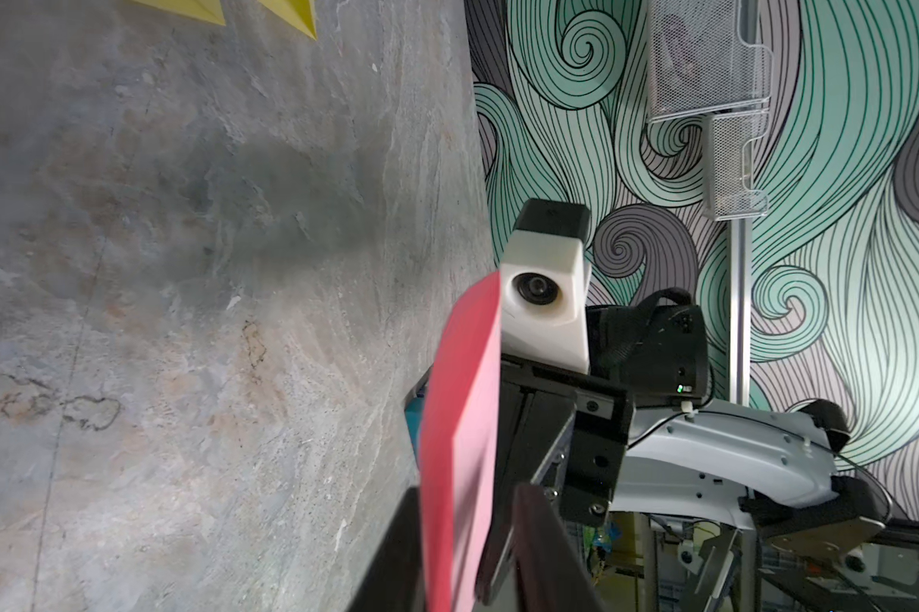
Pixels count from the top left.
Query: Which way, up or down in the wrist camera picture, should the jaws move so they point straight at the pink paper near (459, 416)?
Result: Up, in its own frame.
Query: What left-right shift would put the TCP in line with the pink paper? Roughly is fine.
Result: Close to 3 mm left.
